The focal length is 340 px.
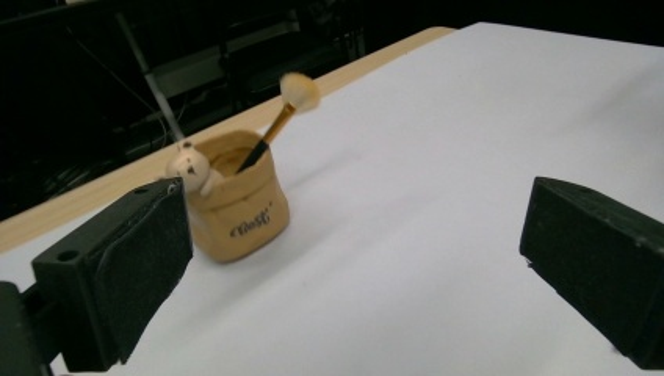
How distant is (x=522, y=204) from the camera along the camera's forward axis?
28.0 cm

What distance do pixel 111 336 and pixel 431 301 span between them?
20.3cm

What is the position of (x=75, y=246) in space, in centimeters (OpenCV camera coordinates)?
(-4.6, 1.0, 6.0)

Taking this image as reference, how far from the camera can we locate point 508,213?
0.274 metres

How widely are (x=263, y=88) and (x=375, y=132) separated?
82.8 cm

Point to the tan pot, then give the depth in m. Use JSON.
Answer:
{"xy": [235, 206], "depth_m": 0.244}

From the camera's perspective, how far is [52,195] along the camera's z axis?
1480mm

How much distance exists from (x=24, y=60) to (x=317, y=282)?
5.524 ft

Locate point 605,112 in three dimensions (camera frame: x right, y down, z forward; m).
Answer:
(0.291, -0.081, 0.358)

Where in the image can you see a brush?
(284, 108)

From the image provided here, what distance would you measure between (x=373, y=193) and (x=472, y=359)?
6.18 inches

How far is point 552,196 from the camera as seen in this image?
80 millimetres

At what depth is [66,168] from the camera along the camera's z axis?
5.216ft

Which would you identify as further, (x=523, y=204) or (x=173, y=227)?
(x=523, y=204)

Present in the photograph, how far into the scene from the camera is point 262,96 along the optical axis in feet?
3.722

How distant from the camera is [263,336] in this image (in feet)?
0.738

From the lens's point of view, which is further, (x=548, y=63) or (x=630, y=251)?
(x=548, y=63)

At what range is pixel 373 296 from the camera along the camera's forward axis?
0.236 meters

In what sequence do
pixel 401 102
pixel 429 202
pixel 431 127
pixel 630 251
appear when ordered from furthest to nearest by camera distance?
1. pixel 401 102
2. pixel 431 127
3. pixel 429 202
4. pixel 630 251
